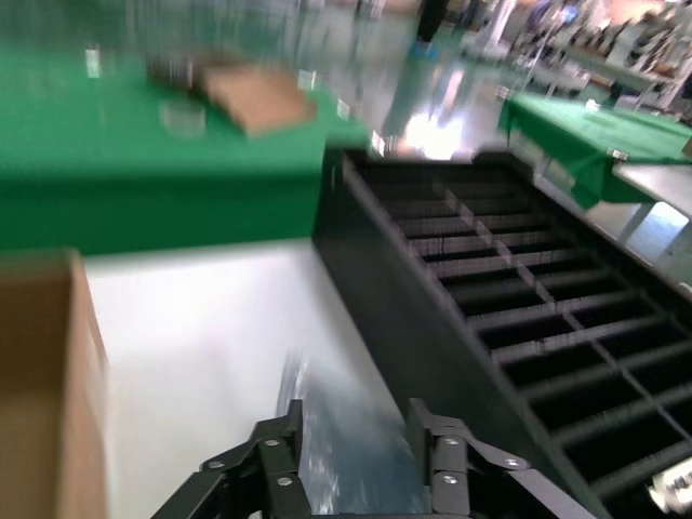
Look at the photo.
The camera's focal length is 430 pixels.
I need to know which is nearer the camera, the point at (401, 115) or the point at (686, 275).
Going with the point at (686, 275).
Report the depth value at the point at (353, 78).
The depth is 4.07 m.
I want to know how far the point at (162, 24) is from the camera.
Somewhere near 4.24 m.
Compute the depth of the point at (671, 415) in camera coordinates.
0.34 m.
